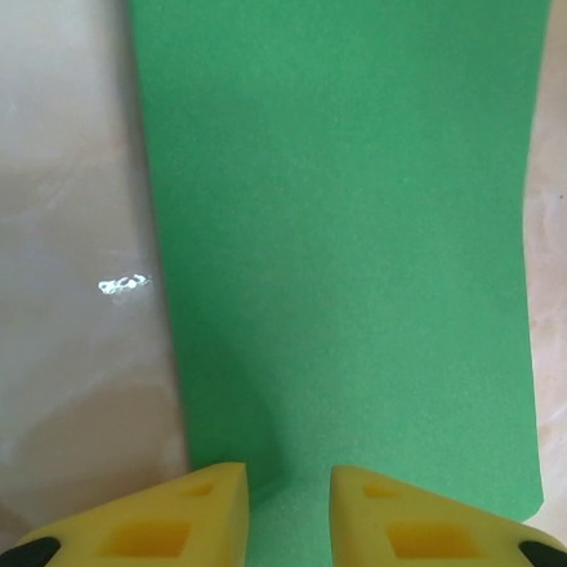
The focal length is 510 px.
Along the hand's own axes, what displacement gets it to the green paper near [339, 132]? right: 0.010 metres, up: 0.059 metres, forward: 0.035 metres
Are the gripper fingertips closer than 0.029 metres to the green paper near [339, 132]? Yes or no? no
